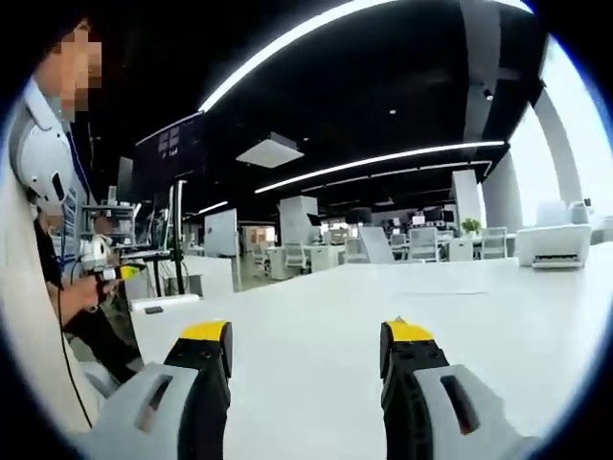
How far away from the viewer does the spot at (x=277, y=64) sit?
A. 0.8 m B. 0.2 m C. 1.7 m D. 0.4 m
C

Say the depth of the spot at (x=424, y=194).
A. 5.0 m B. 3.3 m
A

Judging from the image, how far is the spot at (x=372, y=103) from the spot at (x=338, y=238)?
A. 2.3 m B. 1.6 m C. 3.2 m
C

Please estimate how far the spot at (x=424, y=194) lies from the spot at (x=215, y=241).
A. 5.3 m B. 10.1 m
A

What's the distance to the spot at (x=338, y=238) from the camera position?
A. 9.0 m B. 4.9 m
B

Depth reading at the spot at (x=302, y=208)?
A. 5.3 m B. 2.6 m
A

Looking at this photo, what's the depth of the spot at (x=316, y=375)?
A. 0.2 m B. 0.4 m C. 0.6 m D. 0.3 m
A

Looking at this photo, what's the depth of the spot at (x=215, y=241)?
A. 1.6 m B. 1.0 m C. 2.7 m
C

